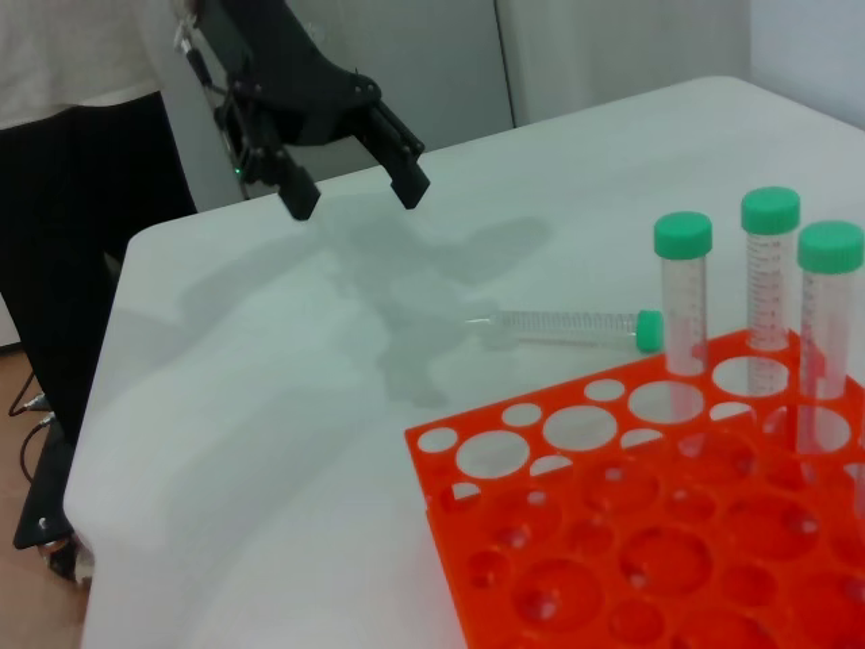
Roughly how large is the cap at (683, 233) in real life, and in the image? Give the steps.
Actual span ≈ 1.9 cm
Endpoints: (683, 212), (683, 260)
Apparent span = 260 − 212 = 48 px
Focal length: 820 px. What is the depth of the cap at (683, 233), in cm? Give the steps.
Distance from the camera = focal length × actual span ÷ apparent span = 820 × 1.9 ÷ 48 = 32.5 cm
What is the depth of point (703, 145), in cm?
72.0
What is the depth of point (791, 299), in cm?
34.0
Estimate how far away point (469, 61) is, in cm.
201.3
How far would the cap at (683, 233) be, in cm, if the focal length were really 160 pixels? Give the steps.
Distance from the camera = focal length × actual span ÷ apparent span = 160 × 1.9 ÷ 48 = 6.3 cm
